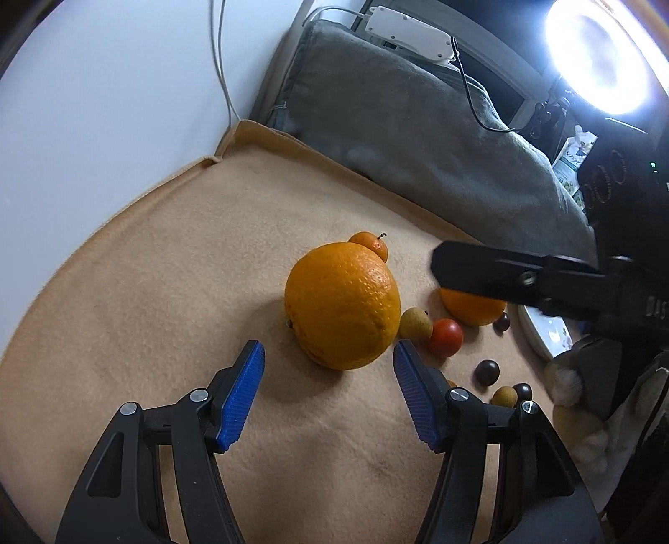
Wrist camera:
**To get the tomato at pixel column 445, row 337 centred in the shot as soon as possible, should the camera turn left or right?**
Right

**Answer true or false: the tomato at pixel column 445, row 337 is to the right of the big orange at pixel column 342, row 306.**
True

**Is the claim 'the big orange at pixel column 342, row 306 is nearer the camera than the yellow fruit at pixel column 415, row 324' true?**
Yes

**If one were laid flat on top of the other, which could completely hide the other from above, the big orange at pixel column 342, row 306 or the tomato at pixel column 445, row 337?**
The big orange

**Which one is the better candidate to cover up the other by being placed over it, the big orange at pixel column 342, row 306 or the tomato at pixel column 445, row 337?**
The big orange

